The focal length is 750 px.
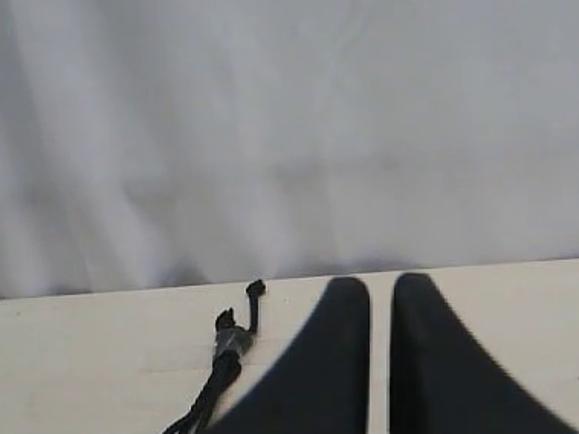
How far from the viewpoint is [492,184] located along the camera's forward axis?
684 millimetres

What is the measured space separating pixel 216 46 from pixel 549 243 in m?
0.361

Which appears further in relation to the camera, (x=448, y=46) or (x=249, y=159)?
(x=249, y=159)

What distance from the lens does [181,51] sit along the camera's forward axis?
0.673m

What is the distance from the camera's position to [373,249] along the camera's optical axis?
29.15 inches

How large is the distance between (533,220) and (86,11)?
44.8 cm

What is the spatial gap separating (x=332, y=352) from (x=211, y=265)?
2.279ft

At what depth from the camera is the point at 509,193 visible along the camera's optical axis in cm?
68.6

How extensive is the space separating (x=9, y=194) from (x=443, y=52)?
17.61 inches

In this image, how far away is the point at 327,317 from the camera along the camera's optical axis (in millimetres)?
101

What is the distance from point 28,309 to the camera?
804 mm

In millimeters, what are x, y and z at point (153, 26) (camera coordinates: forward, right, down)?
(666, -119, -168)

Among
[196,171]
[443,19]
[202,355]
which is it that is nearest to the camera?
[443,19]

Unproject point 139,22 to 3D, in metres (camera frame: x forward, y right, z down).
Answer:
(0.666, -0.131, -0.171)

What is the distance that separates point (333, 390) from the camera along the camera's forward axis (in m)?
0.082

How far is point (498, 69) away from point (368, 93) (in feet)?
0.379

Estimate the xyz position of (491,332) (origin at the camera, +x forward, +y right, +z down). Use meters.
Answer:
(0.624, 0.167, 0.096)

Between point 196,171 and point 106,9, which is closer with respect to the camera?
point 106,9

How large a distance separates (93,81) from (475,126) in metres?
0.350

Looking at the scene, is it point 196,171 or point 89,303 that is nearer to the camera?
point 196,171

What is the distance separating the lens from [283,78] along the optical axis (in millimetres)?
669

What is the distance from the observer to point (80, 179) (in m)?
0.755

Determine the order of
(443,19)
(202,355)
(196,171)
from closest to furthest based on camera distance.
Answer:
(443,19)
(202,355)
(196,171)
